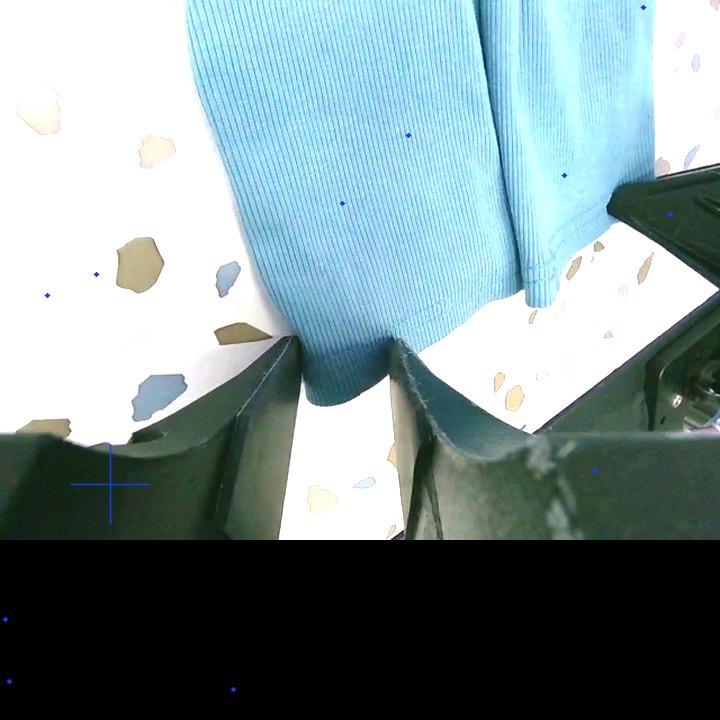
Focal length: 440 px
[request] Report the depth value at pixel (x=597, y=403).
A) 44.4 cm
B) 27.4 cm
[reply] B
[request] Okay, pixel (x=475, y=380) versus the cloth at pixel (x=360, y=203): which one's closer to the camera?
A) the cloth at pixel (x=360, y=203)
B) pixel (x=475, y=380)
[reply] A
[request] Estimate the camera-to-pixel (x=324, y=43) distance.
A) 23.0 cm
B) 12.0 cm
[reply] B
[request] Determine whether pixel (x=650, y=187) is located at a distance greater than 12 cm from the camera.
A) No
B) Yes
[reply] B
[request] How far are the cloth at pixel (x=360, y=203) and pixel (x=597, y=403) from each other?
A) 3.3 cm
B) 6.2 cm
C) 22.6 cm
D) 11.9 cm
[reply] C
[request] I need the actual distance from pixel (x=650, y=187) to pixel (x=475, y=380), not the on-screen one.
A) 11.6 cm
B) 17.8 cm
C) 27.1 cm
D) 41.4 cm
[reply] A
